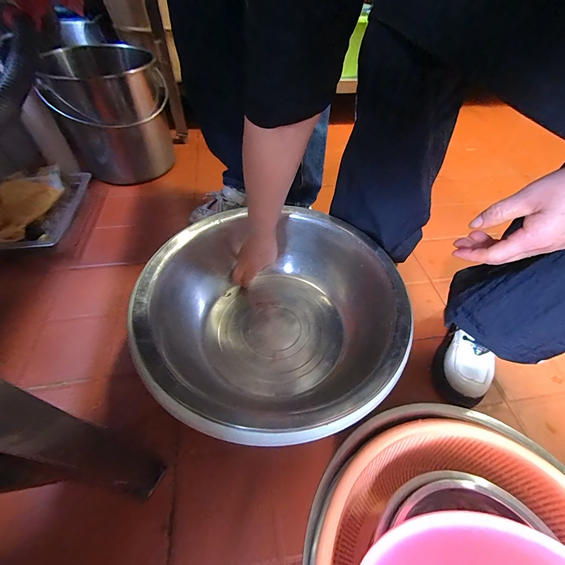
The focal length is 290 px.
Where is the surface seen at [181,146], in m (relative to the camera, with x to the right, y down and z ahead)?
(-0.374, -0.500, 1.059)

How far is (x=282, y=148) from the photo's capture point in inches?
13.30

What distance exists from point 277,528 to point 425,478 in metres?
0.218

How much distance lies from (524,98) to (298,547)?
0.594m

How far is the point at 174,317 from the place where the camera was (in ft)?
1.593

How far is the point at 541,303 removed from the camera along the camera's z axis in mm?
353

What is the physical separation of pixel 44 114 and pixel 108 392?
0.764 meters

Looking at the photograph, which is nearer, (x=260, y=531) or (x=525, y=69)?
(x=525, y=69)

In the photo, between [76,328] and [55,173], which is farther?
[55,173]

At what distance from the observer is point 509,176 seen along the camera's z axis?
92.6 centimetres

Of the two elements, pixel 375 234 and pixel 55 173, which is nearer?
pixel 375 234

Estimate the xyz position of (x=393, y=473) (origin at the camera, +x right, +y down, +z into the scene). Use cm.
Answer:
(16.2, 28.0, 41.9)

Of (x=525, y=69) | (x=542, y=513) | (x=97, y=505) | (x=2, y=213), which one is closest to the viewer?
(x=525, y=69)

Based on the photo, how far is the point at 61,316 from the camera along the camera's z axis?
0.615 meters

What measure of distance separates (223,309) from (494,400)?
1.795ft

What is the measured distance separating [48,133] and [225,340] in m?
0.789

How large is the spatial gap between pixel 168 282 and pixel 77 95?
2.081 feet

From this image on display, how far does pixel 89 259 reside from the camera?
717 mm

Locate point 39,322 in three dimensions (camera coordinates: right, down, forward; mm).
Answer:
(-504, 82, 598)

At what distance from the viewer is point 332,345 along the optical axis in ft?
1.767

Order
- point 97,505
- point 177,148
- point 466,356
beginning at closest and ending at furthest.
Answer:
point 97,505 < point 466,356 < point 177,148

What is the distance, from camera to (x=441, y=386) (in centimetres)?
55.0

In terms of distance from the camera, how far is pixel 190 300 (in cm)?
53.1
